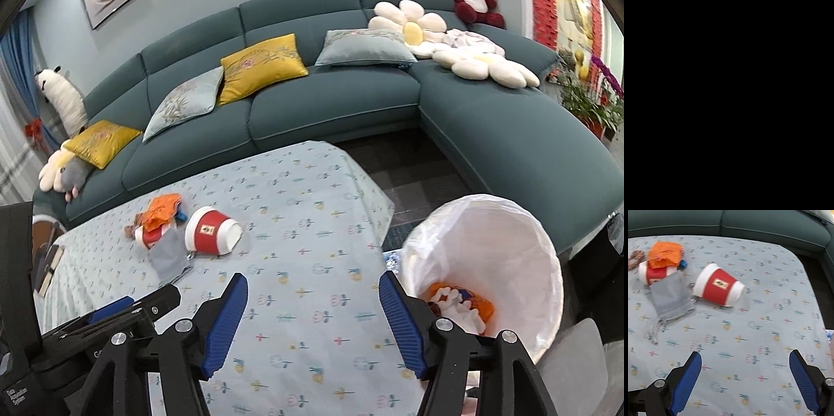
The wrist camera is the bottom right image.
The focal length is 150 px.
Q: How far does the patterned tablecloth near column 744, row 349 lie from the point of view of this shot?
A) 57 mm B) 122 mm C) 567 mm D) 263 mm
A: D)
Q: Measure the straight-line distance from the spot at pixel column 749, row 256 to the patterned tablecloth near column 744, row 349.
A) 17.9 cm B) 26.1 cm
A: B)
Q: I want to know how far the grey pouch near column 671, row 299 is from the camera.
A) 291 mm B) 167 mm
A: A)
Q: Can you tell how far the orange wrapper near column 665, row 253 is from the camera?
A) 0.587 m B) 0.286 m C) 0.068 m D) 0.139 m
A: B)
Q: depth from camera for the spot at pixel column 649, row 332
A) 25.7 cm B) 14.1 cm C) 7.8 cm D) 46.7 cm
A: A)
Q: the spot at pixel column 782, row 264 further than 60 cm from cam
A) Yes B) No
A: B)
